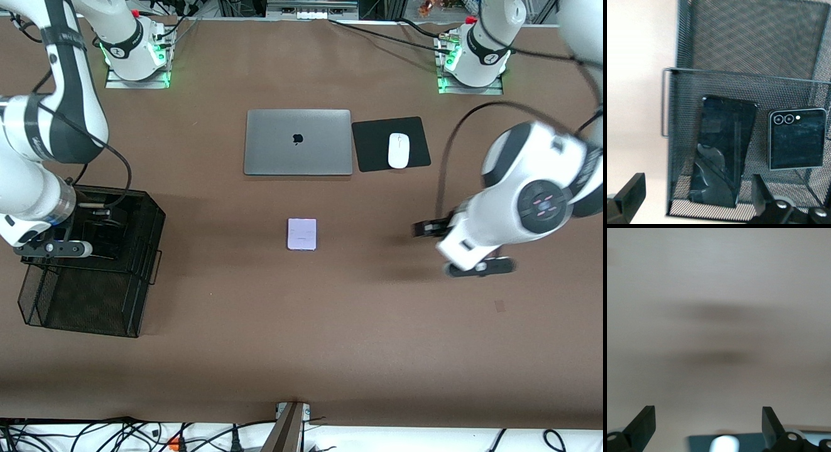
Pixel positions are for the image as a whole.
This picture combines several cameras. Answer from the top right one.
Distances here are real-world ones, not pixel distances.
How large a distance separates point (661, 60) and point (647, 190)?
0.950 feet

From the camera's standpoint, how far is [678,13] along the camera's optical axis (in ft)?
0.659

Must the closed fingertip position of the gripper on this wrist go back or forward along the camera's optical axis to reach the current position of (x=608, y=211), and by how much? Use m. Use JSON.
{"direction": "back", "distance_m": 0.066}

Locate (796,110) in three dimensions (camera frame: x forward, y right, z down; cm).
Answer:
(22.6, 9.5, -0.1)

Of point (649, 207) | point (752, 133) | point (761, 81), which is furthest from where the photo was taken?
point (649, 207)

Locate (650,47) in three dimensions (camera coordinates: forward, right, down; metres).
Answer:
(0.331, -0.128, -0.121)

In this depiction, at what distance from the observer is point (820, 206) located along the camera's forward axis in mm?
288

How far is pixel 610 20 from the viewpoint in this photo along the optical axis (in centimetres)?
31.7

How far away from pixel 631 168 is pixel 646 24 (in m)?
0.299

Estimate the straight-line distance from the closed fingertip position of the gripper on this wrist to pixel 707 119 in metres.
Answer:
0.089

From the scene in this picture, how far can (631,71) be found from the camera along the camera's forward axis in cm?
34.0

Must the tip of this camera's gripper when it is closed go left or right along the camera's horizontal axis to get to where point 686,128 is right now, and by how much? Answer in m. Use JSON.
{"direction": "left", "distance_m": 0.027}

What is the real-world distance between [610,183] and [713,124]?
12.73 inches

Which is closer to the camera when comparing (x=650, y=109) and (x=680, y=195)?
(x=680, y=195)

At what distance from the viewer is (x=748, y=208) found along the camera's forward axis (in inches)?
10.28

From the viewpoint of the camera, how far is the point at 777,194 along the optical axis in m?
0.317

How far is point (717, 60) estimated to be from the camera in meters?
0.341

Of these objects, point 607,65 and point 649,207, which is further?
point 649,207

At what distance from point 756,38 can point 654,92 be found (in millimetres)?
220

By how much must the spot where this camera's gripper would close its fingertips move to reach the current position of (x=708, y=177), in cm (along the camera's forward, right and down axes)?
(8.8, 0.2, 3.1)

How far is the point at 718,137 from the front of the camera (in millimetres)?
239

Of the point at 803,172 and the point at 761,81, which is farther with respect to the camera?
the point at 803,172

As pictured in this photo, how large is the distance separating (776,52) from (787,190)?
0.832 feet

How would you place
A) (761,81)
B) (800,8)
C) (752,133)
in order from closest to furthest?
1. (761,81)
2. (752,133)
3. (800,8)

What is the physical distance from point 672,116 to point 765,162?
0.149 m

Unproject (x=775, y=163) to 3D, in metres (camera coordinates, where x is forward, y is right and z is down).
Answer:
(0.241, 0.074, 0.068)

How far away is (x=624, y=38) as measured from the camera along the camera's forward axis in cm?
32.5
